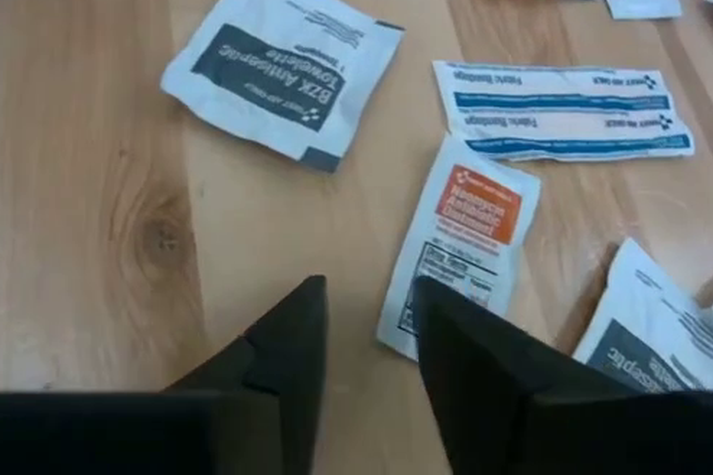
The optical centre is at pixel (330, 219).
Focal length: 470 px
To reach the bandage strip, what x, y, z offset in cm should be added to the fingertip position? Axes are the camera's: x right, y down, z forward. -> [6.6, -5.5, 4.0]
